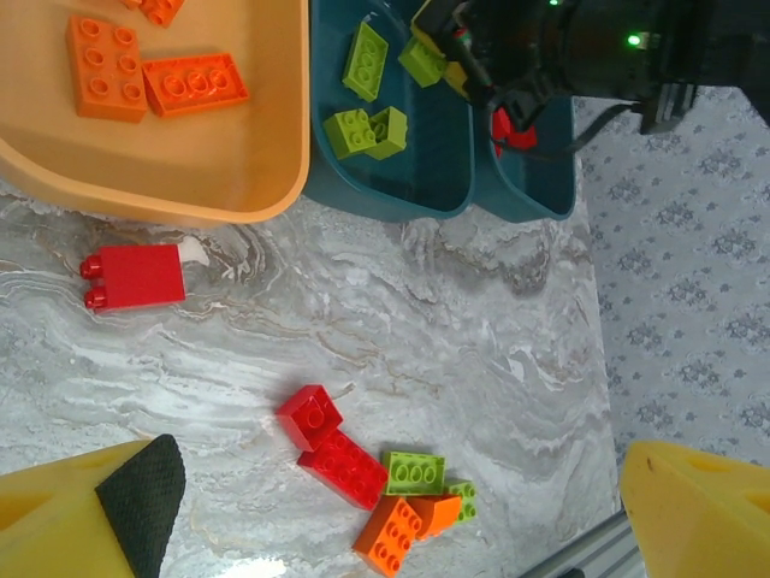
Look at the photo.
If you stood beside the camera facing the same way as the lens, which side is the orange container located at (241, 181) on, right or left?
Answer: left
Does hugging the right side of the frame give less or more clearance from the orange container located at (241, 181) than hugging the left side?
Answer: more
